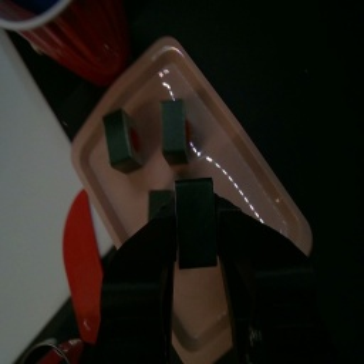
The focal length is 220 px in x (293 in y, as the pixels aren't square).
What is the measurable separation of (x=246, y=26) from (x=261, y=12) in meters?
0.019

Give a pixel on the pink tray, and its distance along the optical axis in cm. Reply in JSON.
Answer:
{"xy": [257, 178], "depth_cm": 21.0}

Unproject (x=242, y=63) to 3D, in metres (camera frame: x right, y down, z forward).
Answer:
(0.061, -0.092, 0.227)

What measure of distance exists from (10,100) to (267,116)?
292 millimetres

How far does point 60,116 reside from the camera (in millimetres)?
249

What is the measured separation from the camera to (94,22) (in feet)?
0.538

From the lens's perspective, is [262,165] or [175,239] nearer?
[175,239]

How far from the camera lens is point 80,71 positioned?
0.688ft

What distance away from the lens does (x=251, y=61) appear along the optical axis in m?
0.226

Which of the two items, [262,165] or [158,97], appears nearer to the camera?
[262,165]

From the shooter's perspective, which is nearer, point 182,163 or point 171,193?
point 171,193

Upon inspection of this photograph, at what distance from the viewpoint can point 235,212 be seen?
0.366ft

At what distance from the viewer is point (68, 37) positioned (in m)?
0.159

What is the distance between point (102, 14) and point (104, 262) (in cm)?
16.6

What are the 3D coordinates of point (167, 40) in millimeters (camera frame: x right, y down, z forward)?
(-17, -110, 229)

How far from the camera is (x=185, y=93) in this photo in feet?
0.754

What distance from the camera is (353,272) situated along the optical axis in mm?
193

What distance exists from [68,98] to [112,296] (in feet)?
0.757
